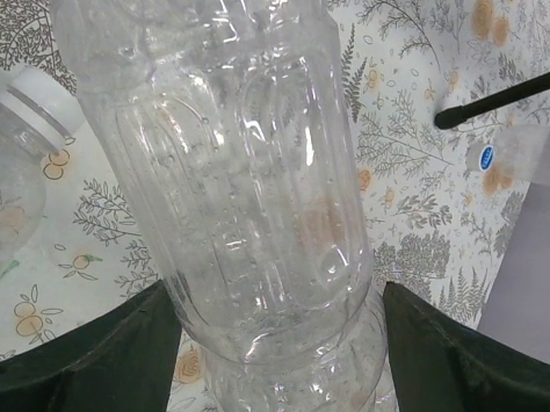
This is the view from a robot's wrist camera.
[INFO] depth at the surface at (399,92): 386 millimetres
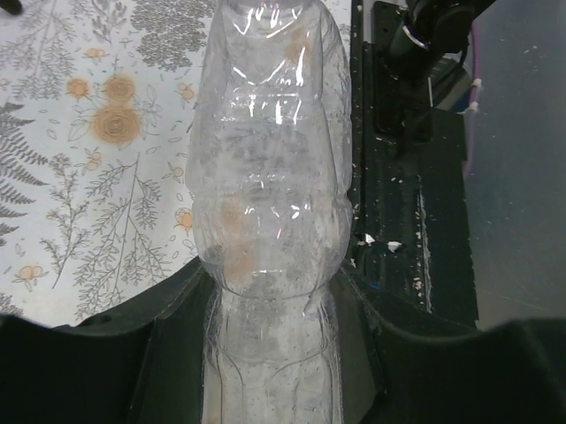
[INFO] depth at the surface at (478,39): 475 millimetres
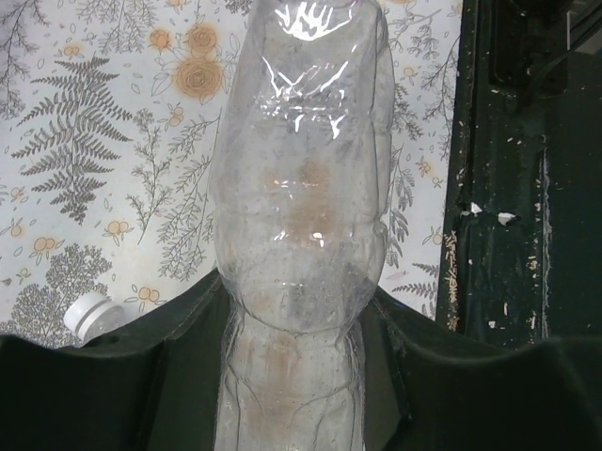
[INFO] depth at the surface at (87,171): 311 millimetres
